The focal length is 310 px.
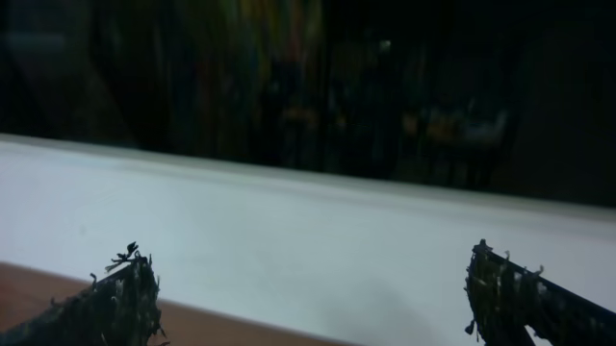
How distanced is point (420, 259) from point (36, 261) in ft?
3.25

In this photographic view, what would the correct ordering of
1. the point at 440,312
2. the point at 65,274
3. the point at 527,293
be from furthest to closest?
the point at 65,274 → the point at 440,312 → the point at 527,293

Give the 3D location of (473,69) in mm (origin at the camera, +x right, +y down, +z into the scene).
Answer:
(310, -188, 572)

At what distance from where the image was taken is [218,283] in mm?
722

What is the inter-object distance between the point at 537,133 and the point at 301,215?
1.550 feet

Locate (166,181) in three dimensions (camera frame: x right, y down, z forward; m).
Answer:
(-0.294, 0.020, 0.657)

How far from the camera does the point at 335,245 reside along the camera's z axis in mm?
621

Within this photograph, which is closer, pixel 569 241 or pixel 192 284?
pixel 569 241

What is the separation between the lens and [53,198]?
0.75 metres

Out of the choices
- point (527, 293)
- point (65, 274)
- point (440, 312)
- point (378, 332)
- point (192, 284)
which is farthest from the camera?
point (65, 274)

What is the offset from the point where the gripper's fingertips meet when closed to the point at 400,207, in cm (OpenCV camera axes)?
(17.3, 3.0, 47.1)

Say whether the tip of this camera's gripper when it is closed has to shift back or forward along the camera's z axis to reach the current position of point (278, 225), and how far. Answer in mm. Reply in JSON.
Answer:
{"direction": "forward", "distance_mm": 539}

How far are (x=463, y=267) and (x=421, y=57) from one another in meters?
0.40

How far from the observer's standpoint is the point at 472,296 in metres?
0.09

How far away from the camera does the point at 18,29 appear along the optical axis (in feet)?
2.44

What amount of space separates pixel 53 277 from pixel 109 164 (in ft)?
1.46

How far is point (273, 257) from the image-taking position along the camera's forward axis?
26.09 inches

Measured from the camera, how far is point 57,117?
0.81 meters

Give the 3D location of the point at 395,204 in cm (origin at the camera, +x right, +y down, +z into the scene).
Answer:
(16.3, 5.9, 56.7)

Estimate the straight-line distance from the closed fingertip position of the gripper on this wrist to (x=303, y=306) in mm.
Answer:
652

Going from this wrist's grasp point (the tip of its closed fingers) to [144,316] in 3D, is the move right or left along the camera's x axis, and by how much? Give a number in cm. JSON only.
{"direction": "left", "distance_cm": 4.6}

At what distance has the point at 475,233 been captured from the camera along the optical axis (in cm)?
55.3

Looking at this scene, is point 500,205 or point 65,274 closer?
point 500,205

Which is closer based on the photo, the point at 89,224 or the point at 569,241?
the point at 569,241

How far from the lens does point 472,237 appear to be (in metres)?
0.56

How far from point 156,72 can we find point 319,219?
0.49 meters

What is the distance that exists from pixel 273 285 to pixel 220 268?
0.13 meters
